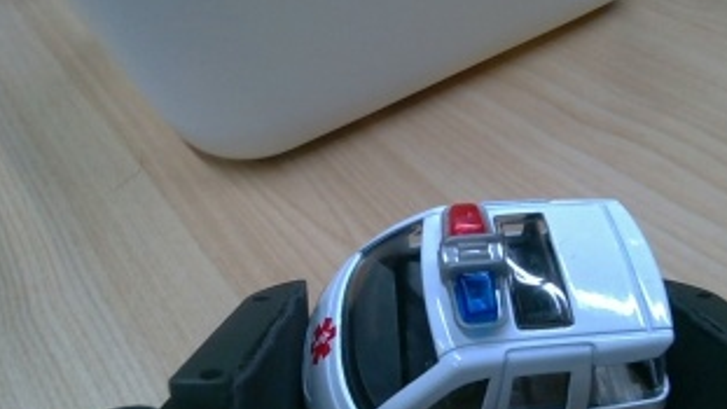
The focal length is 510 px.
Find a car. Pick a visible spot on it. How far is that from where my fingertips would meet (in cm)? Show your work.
Where the fingertips would meet: at (474, 305), depth ~ 11.2 cm
Car: at (487, 342), depth ~ 7.2 cm
Ahead = object depth - fingertip depth = 7.2 - 11.2 = -4.0 cm
Right of the fingertips ~ -0.1 cm
Down from the fingertips ~ 0.3 cm
Total distance = sqrt(ahead**2 + right**2 + down**2) = sqrt((-4.0)**2 + (-0.1)**2 + 0.3**2) = 4.0 cm
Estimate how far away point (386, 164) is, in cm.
18.8
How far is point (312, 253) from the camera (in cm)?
16.3
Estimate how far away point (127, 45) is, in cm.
14.9
